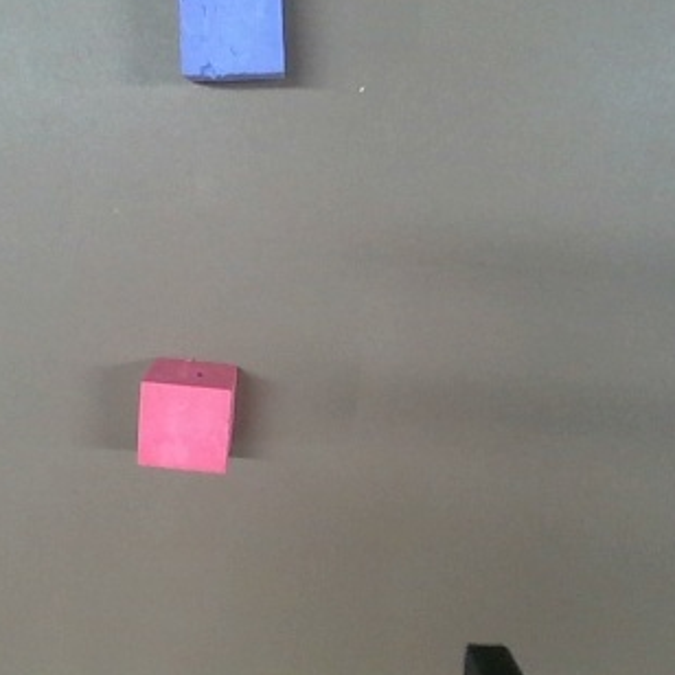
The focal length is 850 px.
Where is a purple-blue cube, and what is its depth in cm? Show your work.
Pixel: (229, 5)
Edges: (181, 25), (282, 22)
Apparent size = sqrt((282 - 181)^2 + (25 - 22)^2) = 101 px
Actual size ≈ 5.9 cm
Distance = focal length * actual size / apparent size = 850 * 5.9 / 101 = 49.7 cm
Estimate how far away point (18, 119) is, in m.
0.568
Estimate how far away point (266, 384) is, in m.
0.614
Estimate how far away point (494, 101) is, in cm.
56.0
